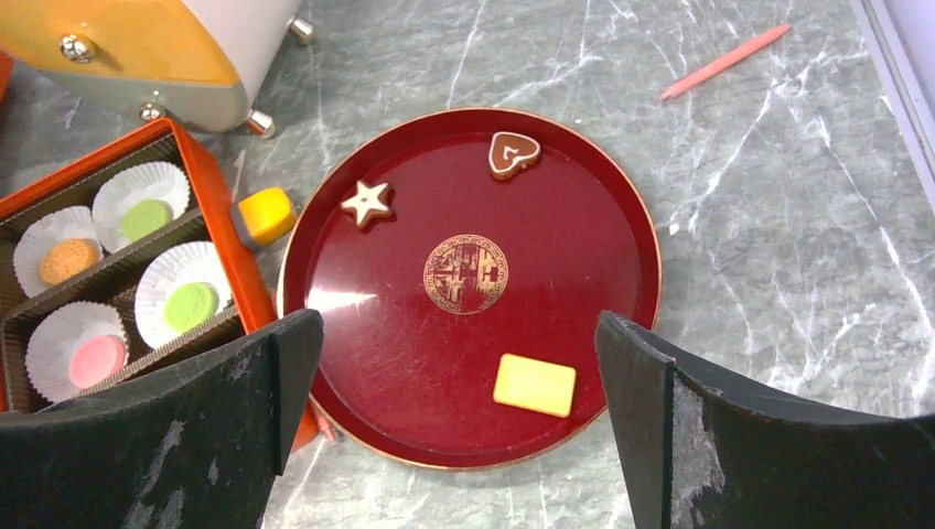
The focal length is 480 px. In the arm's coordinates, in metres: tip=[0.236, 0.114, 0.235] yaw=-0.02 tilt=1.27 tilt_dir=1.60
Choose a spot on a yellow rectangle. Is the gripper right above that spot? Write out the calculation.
Yellow rectangle: pixel (534, 386)
Going straight down, the gripper lands at: (518, 403)
Offset right in the picture ≈ 0.012 m
Offset up in the picture ≈ 0.011 m
Picture right, in the arm's axes = (cos(yaw), sin(yaw)) = (cos(-0.02), sin(-0.02)) = (1.000, -0.020)
Picture up, in the arm's axes = (-sin(yaw), cos(yaw)) = (0.020, 1.000)
Move = offset right * picture right + offset up * picture up = 0.012 * (1.000, -0.020) + 0.011 * (0.020, 1.000) = (0.012, 0.011) m
New position = tip + move = (0.236, 0.114) + (0.012, 0.011) = (0.248, 0.125) m
Distance to move = sqrt(0.012^2 + 0.011^2) = 0.016 m
Lined up (within 0.02 m)? 0.016 < 0.02, so yes
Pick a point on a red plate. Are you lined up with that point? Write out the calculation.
Red plate: pixel (410, 357)
Going straight down, the gripper lands at: (518, 403)
Offset right in the picture ≈ -0.085 m
Offset up in the picture ≈ 0.037 m
Picture right, in the arm's axes = (cos(yaw), sin(yaw)) = (cos(-0.02), sin(-0.02)) = (1.000, -0.020)
Picture up, in the arm's axes = (-sin(yaw), cos(yaw)) = (0.020, 1.000)
Move = offset right * picture right + offset up * picture up = -0.085 * (1.000, -0.020) + 0.037 * (0.020, 1.000) = (-0.084, 0.039) m
New position = tip + move = (0.236, 0.114) + (-0.084, 0.039) = (0.152, 0.153) m
Distance to move = sqrt((-0.084)^2 + 0.039^2) = 0.093 m
Lined up (within 0.02 m)? 0.093 >= 0.02, so no
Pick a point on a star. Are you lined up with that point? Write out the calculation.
Star: pixel (368, 206)
Going straight down, the gripper lands at: (518, 403)
Offset right in the picture ≈ -0.126 m
Offset up in the picture ≈ 0.169 m
Picture right, in the arm's axes = (cos(yaw), sin(yaw)) = (cos(-0.02), sin(-0.02)) = (1.000, -0.020)
Picture up, in the arm's axes = (-sin(yaw), cos(yaw)) = (0.020, 1.000)
Move = offset right * picture right + offset up * picture up = -0.126 * (1.000, -0.020) + 0.169 * (0.020, 1.000) = (-0.123, 0.172) m
New position = tip + move = (0.236, 0.114) + (-0.123, 0.172) = (0.113, 0.286) m
Distance to move = sqrt((-0.123)^2 + 0.172^2) = 0.211 m
Lined up (within 0.02 m)? 0.211 >= 0.02, so no
